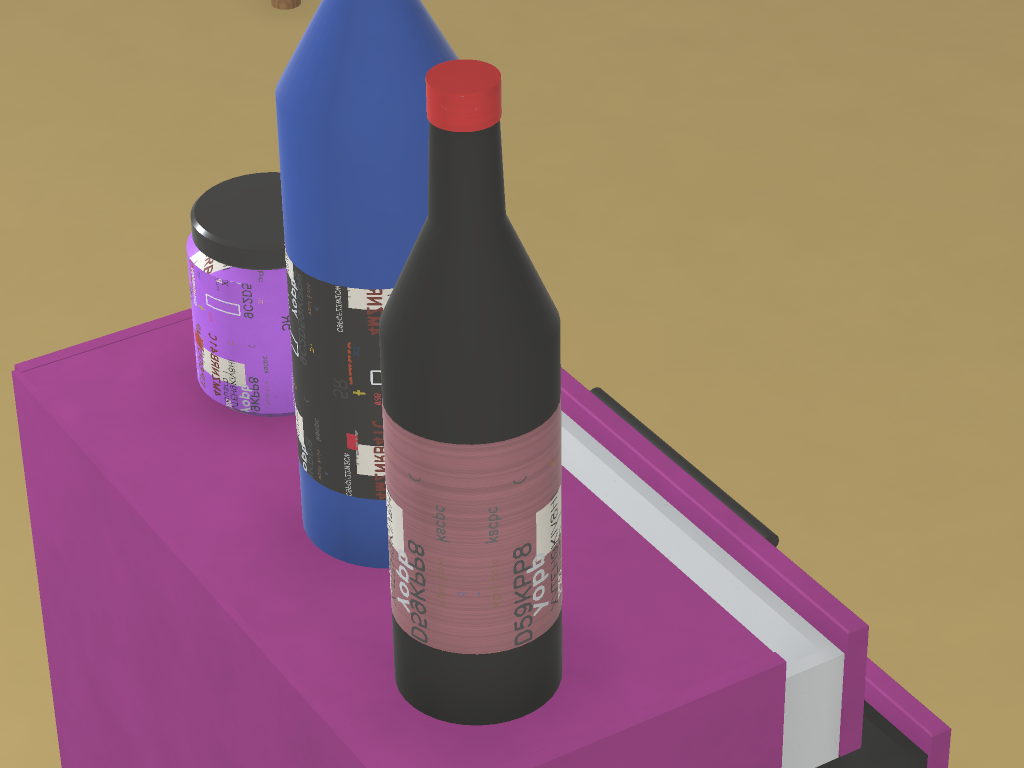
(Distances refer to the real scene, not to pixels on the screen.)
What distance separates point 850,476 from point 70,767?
653 millimetres

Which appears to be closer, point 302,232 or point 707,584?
point 302,232

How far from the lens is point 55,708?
167.7 centimetres

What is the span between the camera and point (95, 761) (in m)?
1.640

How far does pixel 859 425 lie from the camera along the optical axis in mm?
2143

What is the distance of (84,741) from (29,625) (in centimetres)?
32.4

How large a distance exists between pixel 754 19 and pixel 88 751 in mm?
1269

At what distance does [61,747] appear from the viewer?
5.546 ft

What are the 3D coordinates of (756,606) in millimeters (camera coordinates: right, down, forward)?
(118, 107, 1427)

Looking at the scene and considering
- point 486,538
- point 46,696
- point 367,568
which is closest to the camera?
point 486,538

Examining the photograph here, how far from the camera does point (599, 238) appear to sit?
237.3cm

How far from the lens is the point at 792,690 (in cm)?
137.6

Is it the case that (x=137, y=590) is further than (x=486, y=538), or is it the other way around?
(x=137, y=590)

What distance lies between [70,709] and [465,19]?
119.4cm

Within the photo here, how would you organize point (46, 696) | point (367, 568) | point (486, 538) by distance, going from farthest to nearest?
1. point (46, 696)
2. point (367, 568)
3. point (486, 538)

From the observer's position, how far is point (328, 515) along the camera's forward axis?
55.14 inches

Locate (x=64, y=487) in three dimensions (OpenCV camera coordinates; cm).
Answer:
(-23.2, 5.4, 153.6)

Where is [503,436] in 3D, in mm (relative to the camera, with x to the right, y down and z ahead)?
(-4, 22, 1225)

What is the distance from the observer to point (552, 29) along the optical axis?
105.87 inches

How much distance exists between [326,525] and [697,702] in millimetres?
205

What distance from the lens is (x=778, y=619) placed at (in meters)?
1.412

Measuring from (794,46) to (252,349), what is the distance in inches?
49.67

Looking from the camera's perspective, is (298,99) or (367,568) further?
(367,568)
